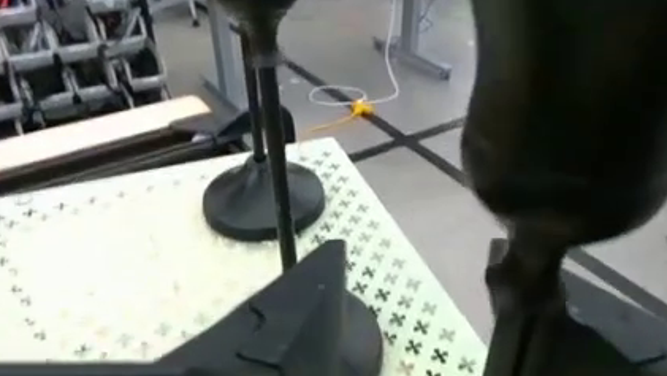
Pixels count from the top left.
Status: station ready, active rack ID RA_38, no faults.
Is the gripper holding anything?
It's hard to tell, but a dark stemmed object is right by the gripper finger on the right.
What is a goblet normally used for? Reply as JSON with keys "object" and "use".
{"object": "goblet", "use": "drinking"}
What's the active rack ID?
The active rack ID is RA_38.
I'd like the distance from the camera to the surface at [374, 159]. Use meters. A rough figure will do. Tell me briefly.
2.2 m from the camera.
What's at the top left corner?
A rack of grey bins
